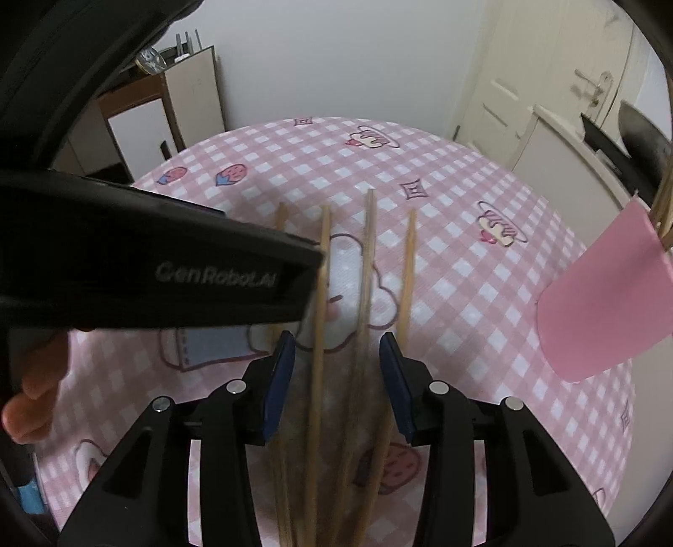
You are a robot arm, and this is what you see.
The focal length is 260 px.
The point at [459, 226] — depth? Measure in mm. Approximately 179 millimeters.
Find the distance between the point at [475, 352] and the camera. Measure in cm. The point at [475, 352] sits about 12.8 centimeters away.
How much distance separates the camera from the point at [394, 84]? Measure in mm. Around 1141 millimeters.
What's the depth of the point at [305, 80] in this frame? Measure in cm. The camera is 110.6 centimeters from the point at [305, 80].
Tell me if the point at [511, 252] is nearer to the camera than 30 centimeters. Yes.
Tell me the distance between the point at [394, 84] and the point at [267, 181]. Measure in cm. ~142.1 centimeters
